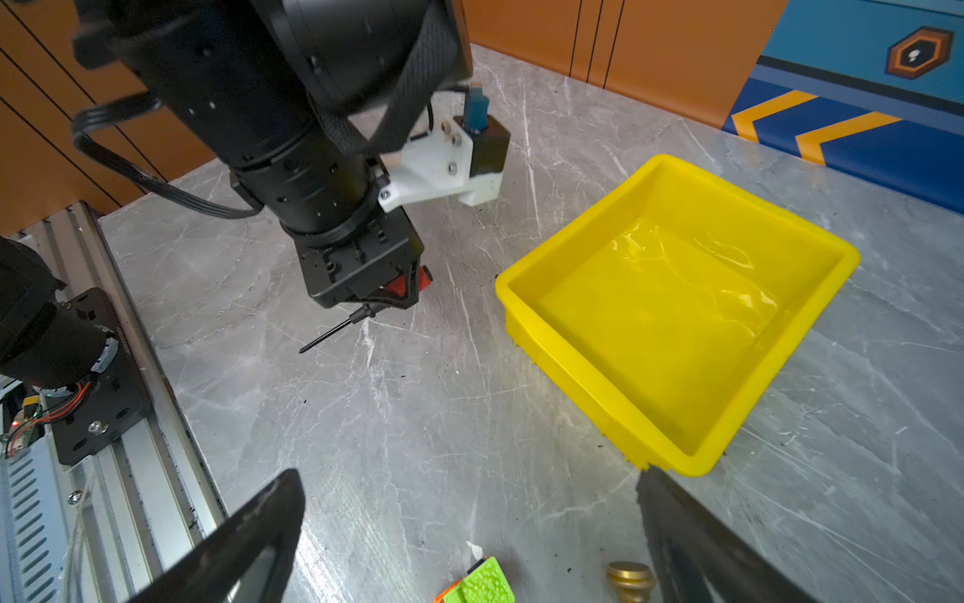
What is the depth gap between the gripper fingertips and the yellow bin at pixel (663,313), along the approach direction only? 22.1 cm
What planar move lines the claw up with the small brass fitting at pixel (631,577), no forward motion? right by 10.0 cm; down by 15.3 cm
left or right of the gripper, the yellow bin at pixel (663,313)? right
Relative to where the hand is now, is the shaft at pixel (334,329) left or right? left
